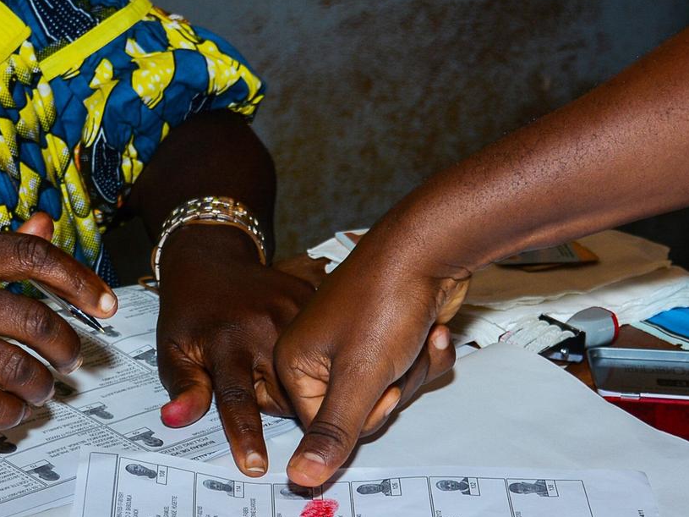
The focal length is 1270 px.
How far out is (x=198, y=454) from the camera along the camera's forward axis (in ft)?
3.29

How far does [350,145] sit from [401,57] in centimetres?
22

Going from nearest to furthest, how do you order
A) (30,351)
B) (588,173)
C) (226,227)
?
(588,173)
(30,351)
(226,227)

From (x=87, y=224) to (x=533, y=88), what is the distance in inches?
66.1

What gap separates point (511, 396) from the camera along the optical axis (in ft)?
3.64

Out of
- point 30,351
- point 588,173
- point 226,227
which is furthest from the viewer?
point 226,227

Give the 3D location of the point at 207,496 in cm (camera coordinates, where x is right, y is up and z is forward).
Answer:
(-10, -18, 93)

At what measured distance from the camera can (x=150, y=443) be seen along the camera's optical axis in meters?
1.03

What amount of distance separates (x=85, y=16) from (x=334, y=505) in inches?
30.7

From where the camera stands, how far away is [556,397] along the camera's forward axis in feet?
3.64

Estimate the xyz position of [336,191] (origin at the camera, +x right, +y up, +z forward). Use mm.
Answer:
(-18, 147, 2837)

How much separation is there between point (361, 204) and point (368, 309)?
1.88 m

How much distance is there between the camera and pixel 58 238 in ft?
4.92

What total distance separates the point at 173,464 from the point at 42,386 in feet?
0.41

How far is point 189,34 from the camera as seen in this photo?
1.57 m

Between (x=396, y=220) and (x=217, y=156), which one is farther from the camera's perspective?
(x=217, y=156)

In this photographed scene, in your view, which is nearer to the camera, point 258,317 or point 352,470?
point 352,470

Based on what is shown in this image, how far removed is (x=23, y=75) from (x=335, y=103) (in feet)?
4.52

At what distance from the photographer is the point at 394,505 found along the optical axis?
3.06ft

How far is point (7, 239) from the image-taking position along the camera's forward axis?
39.5 inches

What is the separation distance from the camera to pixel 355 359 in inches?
39.4

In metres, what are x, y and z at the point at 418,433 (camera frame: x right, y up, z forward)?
(0.06, -0.14, 1.05)

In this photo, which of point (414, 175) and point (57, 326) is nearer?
point (57, 326)
